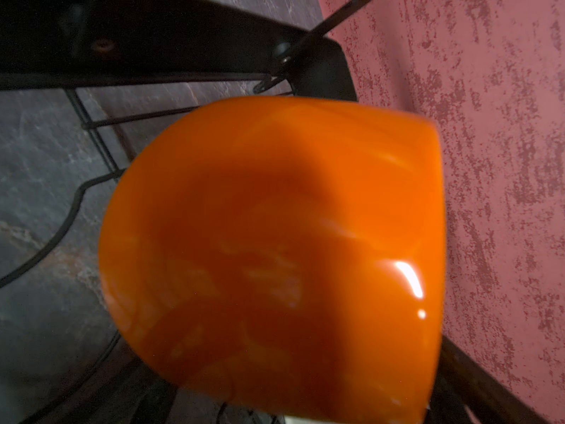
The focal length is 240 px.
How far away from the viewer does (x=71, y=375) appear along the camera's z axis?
97 mm

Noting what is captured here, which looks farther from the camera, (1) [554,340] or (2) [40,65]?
(1) [554,340]

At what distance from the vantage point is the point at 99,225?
4.33 inches

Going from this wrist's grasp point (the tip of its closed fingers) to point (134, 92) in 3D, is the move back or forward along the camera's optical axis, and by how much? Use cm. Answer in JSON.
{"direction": "forward", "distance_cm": 3.2}

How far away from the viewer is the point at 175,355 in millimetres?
63

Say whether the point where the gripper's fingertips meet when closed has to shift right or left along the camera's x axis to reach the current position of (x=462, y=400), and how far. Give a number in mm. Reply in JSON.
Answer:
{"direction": "right", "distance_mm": 48}

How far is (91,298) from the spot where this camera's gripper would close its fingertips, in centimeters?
8.5

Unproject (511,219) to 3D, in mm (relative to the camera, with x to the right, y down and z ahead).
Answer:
(304, 9, 299)

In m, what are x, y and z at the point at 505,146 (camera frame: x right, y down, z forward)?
(0.277, -0.076, 0.278)

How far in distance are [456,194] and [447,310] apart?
0.635 ft

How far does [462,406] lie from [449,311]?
40.7cm

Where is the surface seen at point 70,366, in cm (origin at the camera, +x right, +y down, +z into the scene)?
(-8.1, 5.6, 9.8)

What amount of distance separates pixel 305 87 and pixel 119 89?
0.124 meters

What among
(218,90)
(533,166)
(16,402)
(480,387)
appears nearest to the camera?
(480,387)

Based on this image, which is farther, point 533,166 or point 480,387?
point 533,166

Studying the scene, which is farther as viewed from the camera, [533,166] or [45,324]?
[533,166]

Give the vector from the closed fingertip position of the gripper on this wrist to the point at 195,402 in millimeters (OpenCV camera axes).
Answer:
(-50, 46, 35)

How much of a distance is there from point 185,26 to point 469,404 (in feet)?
0.464

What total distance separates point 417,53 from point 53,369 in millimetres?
416

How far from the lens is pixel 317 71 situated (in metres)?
0.177

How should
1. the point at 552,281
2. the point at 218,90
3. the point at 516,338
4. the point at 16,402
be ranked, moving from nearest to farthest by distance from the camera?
the point at 16,402 < the point at 218,90 < the point at 552,281 < the point at 516,338

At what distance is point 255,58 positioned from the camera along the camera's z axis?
0.426 ft

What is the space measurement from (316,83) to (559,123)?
28.8 cm

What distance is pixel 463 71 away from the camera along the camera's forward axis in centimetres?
27.8

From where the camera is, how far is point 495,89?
26.6cm

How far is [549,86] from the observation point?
0.788 feet

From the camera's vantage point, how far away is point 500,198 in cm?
29.9
